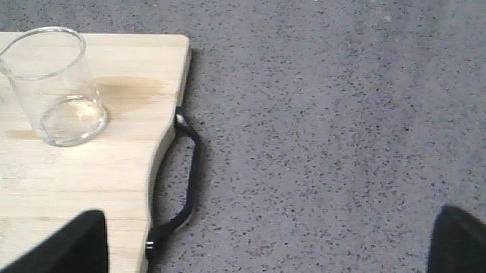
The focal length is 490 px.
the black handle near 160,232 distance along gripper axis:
14 cm
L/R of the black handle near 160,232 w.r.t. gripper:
left
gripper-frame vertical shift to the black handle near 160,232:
9 cm down
